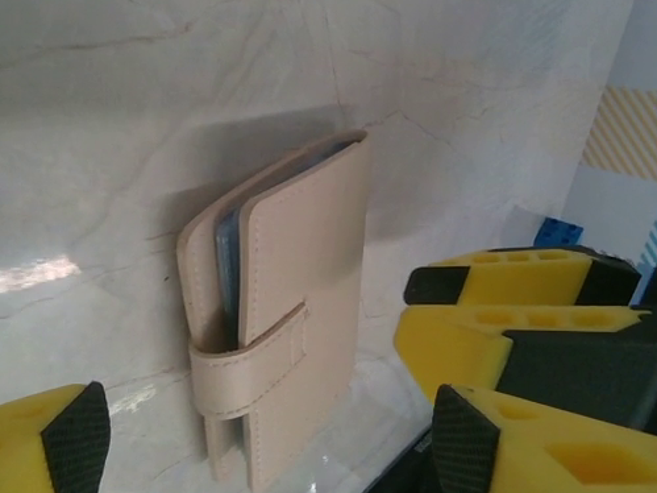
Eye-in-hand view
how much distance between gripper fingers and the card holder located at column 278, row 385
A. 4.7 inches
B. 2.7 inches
B
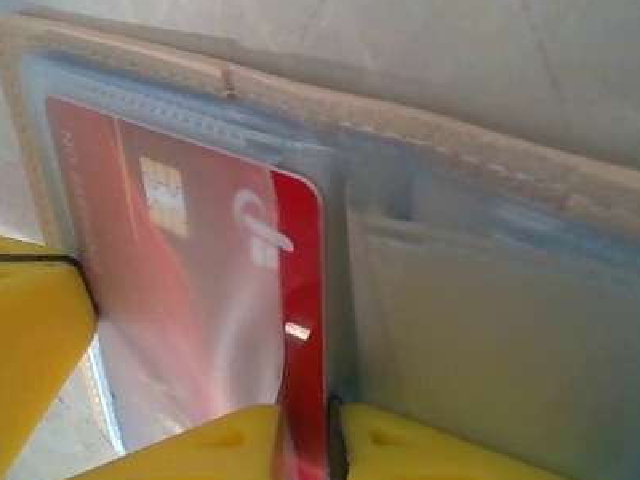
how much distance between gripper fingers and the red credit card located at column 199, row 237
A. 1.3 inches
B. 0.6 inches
A
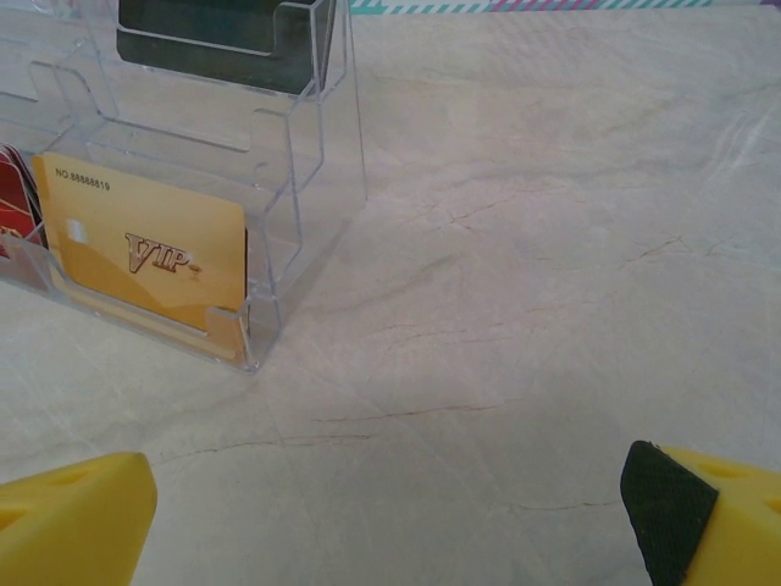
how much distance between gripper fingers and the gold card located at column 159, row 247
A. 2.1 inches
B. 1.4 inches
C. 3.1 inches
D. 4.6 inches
D
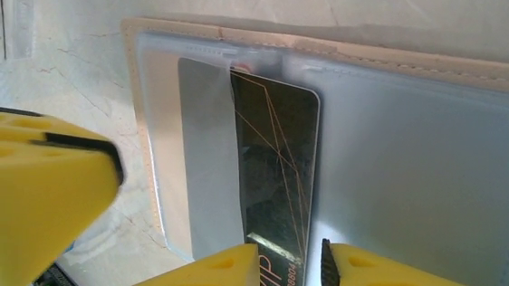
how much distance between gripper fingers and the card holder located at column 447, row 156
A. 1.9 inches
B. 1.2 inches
A
